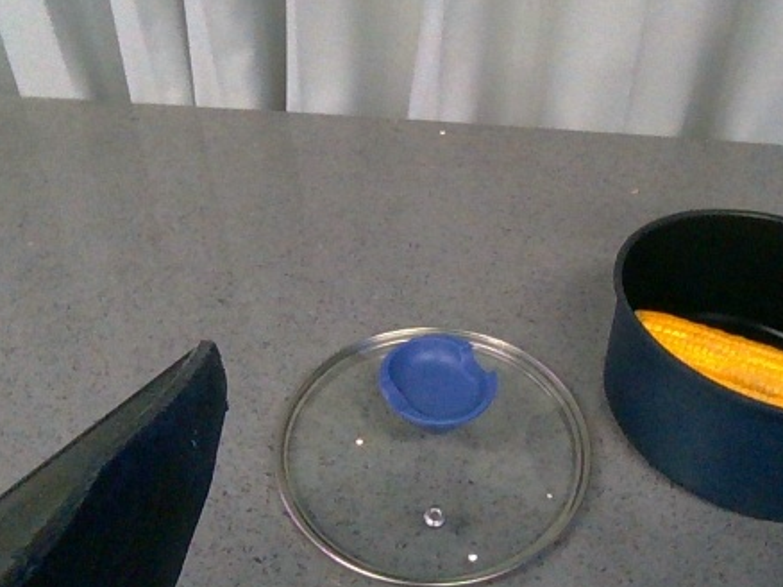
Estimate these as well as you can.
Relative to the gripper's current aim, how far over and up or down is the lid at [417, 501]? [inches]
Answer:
Left 0.8 inches and down 9.1 inches
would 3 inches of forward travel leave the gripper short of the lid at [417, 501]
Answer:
Yes
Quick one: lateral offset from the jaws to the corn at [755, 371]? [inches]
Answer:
Right 6.4 inches
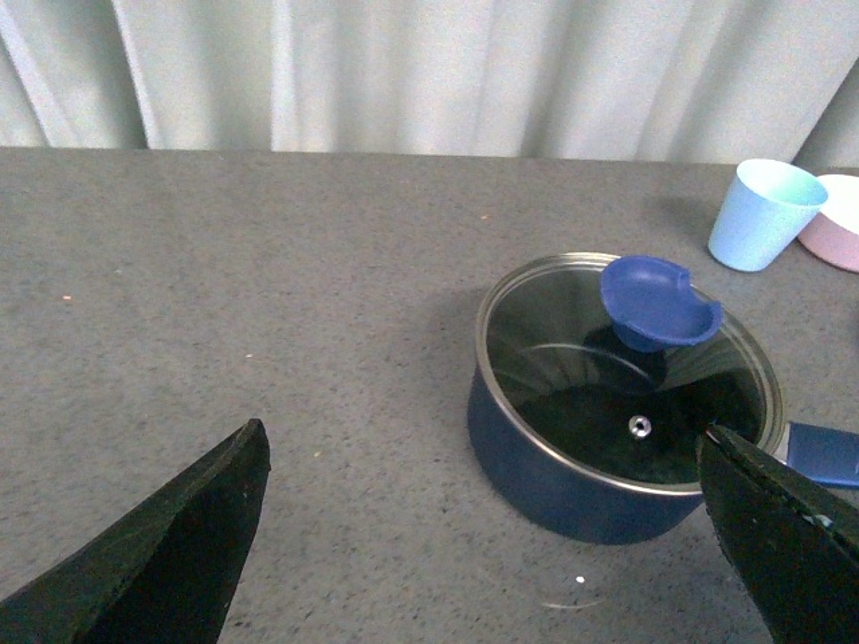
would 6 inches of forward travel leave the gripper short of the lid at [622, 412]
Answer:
Yes
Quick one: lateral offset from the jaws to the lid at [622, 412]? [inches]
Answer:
Right 5.0 inches
